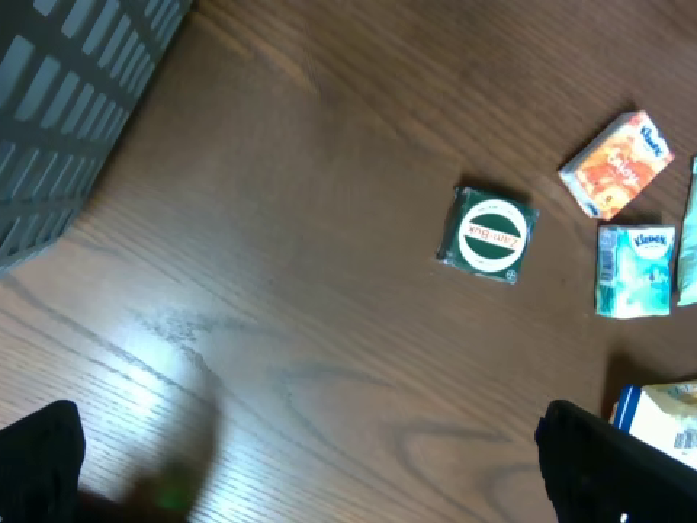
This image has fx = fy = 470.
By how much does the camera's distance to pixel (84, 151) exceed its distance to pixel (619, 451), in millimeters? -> 190 millimetres.
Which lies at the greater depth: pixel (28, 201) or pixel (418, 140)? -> Pixel (418, 140).
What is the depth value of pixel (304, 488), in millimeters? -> 403 millimetres.
